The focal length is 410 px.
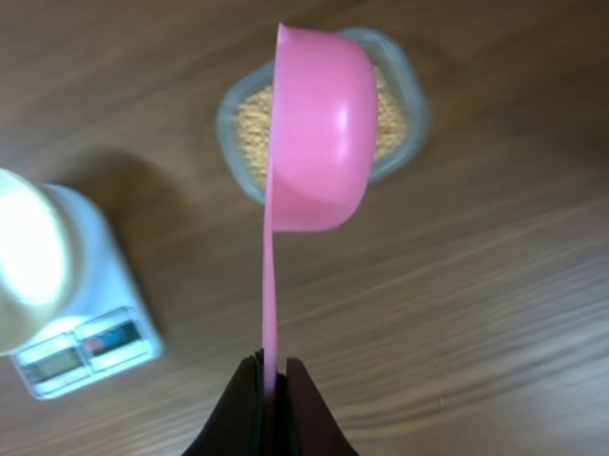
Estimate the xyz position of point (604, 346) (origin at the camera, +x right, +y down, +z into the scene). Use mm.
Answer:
(281, 112, 407)

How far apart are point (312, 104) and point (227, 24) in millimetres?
362

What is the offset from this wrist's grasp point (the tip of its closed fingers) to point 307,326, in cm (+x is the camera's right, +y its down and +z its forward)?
(1.0, 6.5, 32.6)

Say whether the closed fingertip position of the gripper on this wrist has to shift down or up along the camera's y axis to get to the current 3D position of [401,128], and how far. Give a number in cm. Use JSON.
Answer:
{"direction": "up", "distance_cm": 12.1}

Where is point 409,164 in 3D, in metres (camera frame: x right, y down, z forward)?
(0.101, -0.062, 0.409)

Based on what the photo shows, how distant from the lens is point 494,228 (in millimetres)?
407

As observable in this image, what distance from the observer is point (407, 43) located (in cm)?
40.5

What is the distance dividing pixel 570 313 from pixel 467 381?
11.6cm

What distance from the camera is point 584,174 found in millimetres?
401

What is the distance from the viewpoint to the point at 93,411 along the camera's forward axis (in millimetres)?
437

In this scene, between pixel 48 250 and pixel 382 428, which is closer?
pixel 48 250

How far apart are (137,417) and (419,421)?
0.975 ft

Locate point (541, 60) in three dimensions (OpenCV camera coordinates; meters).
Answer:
(0.220, -0.157, 0.399)

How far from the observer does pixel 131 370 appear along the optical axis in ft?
1.420

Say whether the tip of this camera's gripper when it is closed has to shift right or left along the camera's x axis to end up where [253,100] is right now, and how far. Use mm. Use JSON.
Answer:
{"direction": "left", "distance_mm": 37}

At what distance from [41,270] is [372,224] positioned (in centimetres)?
33.8

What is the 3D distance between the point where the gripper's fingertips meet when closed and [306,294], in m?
0.326

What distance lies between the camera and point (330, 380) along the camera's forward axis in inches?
16.60

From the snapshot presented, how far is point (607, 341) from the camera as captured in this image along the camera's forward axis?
0.406 metres

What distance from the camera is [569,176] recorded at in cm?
40.2

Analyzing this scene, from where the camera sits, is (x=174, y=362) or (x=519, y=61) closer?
(x=519, y=61)

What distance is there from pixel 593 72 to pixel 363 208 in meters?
0.242

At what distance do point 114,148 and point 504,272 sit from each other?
414 millimetres

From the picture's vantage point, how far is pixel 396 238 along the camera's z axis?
0.412 meters
